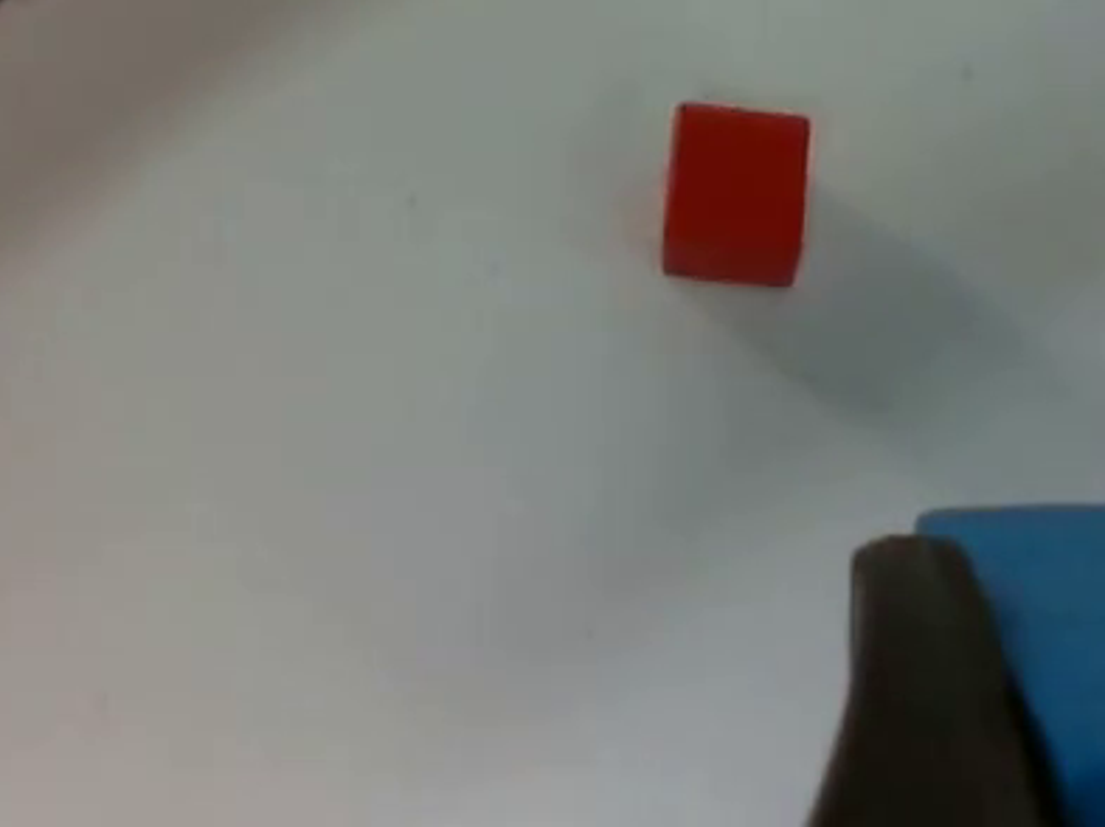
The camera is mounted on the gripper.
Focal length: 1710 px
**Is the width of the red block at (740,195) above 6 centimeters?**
Nope.

